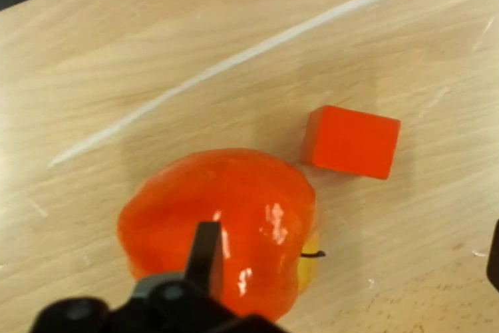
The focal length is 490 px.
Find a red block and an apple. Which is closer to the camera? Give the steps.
Red block: pixel (356, 142), depth ≈ 21.7 cm
Apple: pixel (237, 209), depth ≈ 18.6 cm
Comparison: 18.6 < 21.7
Closer to the camera: apple
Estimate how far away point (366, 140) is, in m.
0.217
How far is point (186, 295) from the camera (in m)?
0.112
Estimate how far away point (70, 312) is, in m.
0.102
